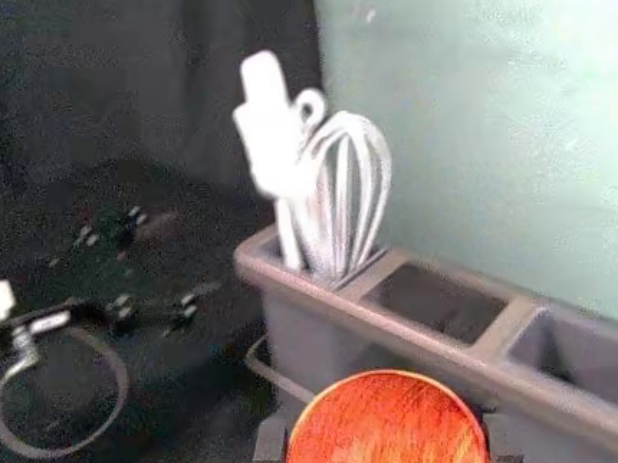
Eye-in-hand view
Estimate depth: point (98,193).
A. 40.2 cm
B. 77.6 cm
B
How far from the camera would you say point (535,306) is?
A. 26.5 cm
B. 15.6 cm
A
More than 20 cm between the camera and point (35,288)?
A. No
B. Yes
B
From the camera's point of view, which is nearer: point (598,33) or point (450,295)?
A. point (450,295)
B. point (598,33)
A
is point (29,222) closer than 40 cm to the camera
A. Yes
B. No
B
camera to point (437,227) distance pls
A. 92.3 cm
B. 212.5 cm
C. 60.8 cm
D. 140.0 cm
A
